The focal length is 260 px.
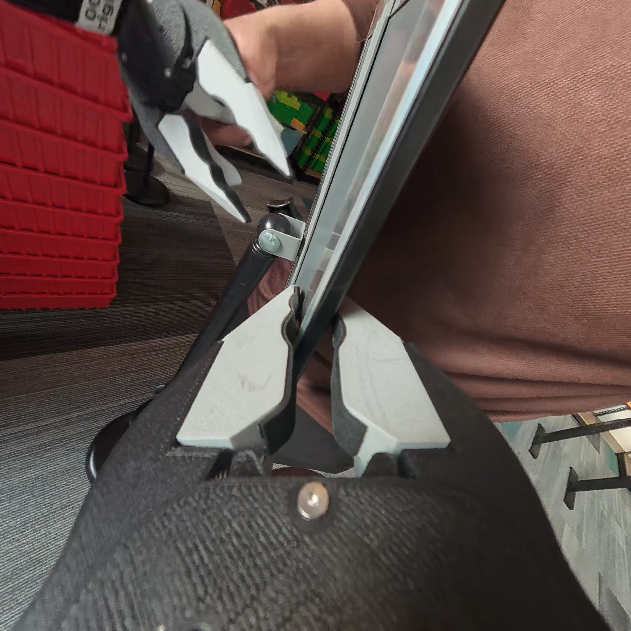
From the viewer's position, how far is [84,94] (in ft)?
1.66

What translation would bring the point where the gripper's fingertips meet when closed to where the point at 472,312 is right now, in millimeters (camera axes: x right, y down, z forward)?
(109, 13, 31)

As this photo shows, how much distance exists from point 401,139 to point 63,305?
1251 mm

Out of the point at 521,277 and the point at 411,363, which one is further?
the point at 521,277

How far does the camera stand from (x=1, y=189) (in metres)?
0.58

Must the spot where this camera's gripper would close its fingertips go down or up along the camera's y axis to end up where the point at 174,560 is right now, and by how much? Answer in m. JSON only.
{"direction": "down", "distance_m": 0.054}

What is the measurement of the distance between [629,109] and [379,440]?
186 mm

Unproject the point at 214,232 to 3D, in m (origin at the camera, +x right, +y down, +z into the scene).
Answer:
(-0.599, -0.494, 1.568)

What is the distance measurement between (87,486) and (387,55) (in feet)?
3.64

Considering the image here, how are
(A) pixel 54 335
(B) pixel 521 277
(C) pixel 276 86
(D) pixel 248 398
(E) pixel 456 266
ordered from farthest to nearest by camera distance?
(A) pixel 54 335, (C) pixel 276 86, (E) pixel 456 266, (B) pixel 521 277, (D) pixel 248 398

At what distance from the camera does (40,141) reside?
536mm

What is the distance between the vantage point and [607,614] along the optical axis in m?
1.70

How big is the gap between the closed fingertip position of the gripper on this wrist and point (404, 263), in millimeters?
91

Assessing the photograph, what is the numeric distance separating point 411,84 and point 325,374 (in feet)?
0.87

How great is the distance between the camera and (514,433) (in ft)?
7.49

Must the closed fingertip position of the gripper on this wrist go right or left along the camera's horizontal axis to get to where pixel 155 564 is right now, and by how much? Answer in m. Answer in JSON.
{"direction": "left", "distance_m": 0.025}

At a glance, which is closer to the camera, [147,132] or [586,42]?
[586,42]

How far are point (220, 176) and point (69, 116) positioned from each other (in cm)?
57.7

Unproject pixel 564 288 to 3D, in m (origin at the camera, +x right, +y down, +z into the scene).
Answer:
(0.137, -0.015, 0.146)

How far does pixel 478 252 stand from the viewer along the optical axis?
16.8cm

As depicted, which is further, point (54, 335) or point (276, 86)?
point (54, 335)

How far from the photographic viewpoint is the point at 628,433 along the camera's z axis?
344.6 cm

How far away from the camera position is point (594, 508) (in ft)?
7.74

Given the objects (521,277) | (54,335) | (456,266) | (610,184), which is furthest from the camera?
(54,335)

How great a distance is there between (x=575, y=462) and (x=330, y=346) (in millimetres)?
3799

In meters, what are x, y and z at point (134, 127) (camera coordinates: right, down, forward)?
(-0.984, -1.025, 1.443)

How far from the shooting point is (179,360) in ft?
3.54
